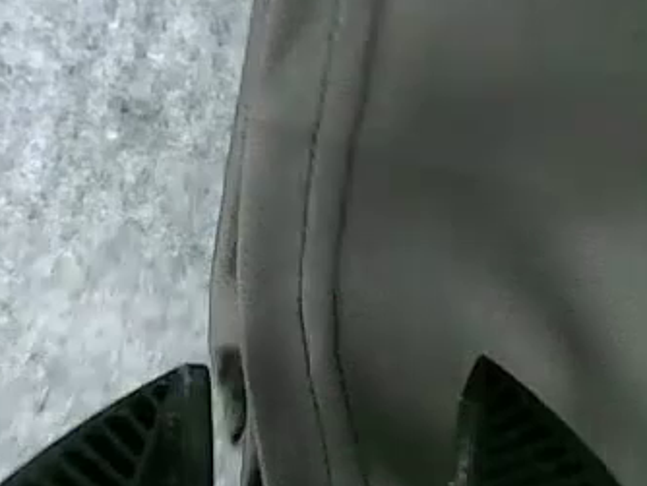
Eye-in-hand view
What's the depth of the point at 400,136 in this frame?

Depth: 159 mm.

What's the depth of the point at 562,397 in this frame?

Depth: 184 mm.

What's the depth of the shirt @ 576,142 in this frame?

Depth: 163 mm.

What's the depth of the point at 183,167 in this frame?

Depth: 170 mm.

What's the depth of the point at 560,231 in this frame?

Depth: 169 mm.

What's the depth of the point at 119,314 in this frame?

Depth: 183 mm.

